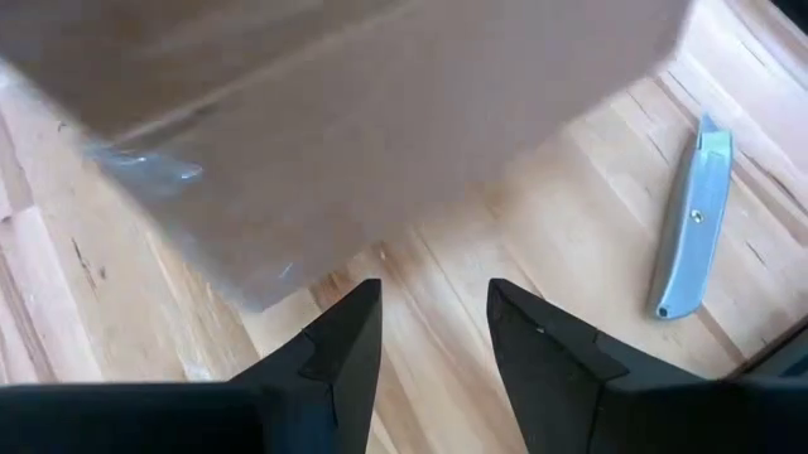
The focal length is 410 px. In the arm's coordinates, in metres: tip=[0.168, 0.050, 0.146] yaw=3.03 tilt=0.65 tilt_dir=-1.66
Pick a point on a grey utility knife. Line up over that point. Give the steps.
Grey utility knife: pixel (697, 202)
Going straight down, the gripper lands at: (421, 329)
Error right in the image ≈ 0.188 m
Error up in the image ≈ 0.083 m
Image right, in the arm's axes = (cos(yaw), sin(yaw)) = (cos(3.03), sin(3.03)) = (-0.994, 0.111)
Image up, in the arm's axes = (-sin(yaw), cos(yaw)) = (-0.111, -0.994)
Move = error right * image right + error up * image up = 0.188 * (-0.994, 0.111) + 0.083 * (-0.111, -0.994) = (-0.196, -0.062) m
Goal = tip + move = (0.168, 0.050) + (-0.196, -0.062) = (-0.028, -0.012) m
Length of the move = sqrt((-0.196)^2 + (-0.062)^2) = 0.206 m
Lined up before moving (within 0.02 m)? 0.206 >= 0.02, so no
